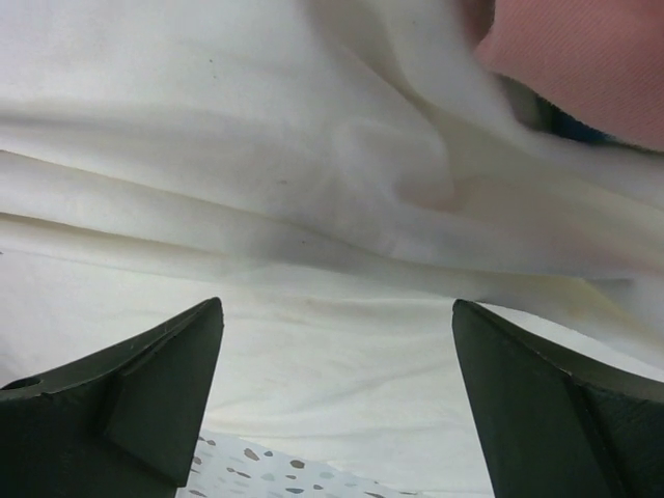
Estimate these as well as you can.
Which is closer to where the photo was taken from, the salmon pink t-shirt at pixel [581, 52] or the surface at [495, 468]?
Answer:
The salmon pink t-shirt at pixel [581, 52] is closer.
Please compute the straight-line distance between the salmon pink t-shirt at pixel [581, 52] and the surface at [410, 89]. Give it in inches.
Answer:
The distance is about 2.1 in.
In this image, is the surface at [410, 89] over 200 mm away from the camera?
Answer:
no
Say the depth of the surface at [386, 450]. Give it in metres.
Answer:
0.269 m or so.
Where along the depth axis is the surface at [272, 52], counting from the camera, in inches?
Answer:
4.6 in.
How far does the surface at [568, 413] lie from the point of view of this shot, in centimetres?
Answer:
That's 7.3 cm.
